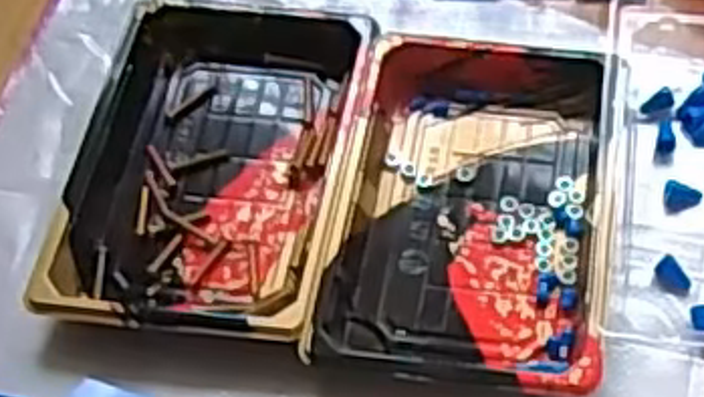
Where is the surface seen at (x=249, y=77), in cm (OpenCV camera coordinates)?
(-4.5, -5.4, 53.7)

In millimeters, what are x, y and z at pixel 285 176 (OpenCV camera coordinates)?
(-28, -9, 510)

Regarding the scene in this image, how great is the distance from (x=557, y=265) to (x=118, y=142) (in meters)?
0.197

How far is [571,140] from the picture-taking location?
498 mm

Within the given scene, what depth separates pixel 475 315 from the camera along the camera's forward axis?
457 mm

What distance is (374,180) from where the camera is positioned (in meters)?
0.496

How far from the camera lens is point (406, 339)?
1.497ft

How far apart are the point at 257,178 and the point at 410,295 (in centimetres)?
9.2

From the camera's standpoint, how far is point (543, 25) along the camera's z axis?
54.7 centimetres

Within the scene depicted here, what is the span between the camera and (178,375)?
1.511 ft

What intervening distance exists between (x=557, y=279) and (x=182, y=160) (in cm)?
17.3

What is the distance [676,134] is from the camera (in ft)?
1.633

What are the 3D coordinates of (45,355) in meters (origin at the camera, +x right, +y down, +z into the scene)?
(-0.119, 0.062, 0.470)

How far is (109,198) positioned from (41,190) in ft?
0.120

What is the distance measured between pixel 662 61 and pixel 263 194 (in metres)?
0.187

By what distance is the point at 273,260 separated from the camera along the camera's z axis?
0.485 metres

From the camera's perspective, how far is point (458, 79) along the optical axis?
0.515m

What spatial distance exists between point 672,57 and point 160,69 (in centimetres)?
22.9
